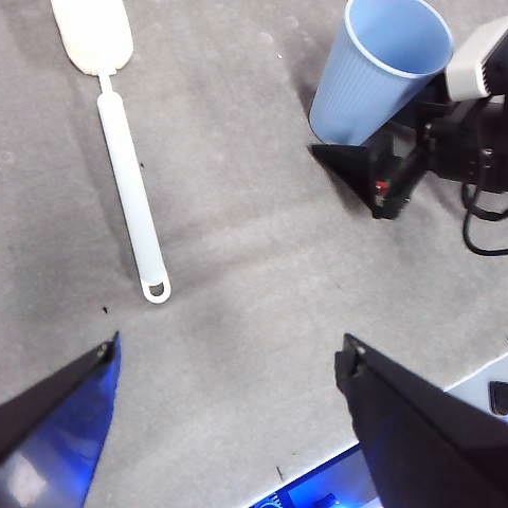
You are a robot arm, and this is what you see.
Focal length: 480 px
1. Looking at this frame, how far are the fingertips from the cup? In centimetres, please.
36.0 centimetres
2. If the end effector travels 10 centimetres straight along where it's pointed, does it stop short of the handle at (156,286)?
yes
3. Determine if the handle is positioned left of the end effector.
yes
